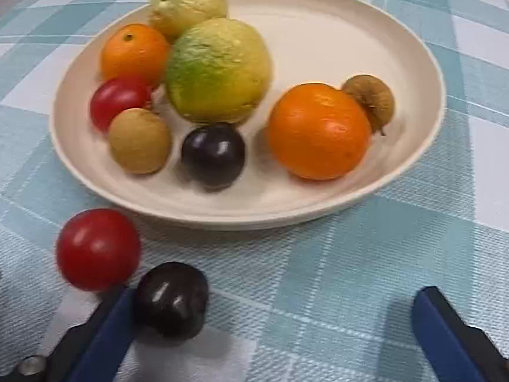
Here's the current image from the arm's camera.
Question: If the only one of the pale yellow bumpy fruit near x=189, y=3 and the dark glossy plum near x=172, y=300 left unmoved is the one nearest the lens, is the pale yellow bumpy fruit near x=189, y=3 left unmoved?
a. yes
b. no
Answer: b

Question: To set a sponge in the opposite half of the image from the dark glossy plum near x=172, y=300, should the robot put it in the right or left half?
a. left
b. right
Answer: b

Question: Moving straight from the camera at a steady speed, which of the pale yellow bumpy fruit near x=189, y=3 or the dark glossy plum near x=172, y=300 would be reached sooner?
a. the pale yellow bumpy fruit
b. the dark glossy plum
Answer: b

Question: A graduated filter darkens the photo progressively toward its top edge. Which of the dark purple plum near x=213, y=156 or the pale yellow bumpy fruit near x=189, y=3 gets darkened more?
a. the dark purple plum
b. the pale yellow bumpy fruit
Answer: b

